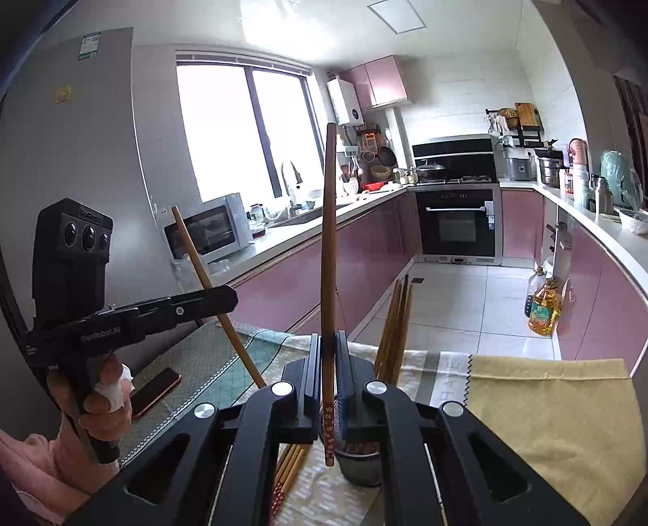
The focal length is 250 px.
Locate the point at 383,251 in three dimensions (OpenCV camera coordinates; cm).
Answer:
(44.4, -21.6, 185.6)

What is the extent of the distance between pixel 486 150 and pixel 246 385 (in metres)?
2.73

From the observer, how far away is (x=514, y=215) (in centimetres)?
166.1

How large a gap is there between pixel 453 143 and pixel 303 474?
2786mm

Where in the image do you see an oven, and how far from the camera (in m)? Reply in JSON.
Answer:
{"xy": [458, 224], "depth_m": 2.046}

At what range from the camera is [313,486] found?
216 millimetres

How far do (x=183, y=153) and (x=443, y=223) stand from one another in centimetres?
218.0

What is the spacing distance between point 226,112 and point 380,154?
1.77 metres

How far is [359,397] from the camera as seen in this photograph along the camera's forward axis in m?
0.08

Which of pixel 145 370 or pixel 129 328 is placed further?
pixel 145 370

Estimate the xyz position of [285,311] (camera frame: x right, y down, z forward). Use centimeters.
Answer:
(-17.2, 13.5, 105.2)

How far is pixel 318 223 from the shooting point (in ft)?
3.98

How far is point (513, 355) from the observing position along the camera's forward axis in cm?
106.3

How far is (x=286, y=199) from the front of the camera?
1.63m

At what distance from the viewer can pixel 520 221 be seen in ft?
5.43

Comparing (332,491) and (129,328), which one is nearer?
(129,328)

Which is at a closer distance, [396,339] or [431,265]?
[396,339]

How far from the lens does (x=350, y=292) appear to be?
1486 mm
